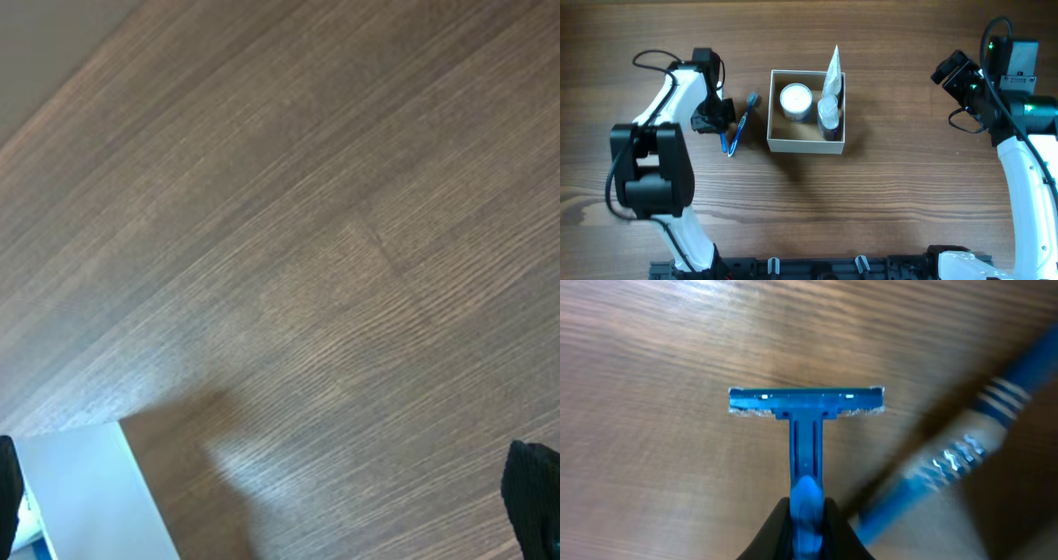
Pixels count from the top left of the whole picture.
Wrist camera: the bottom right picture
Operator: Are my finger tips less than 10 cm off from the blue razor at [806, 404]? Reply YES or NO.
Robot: YES
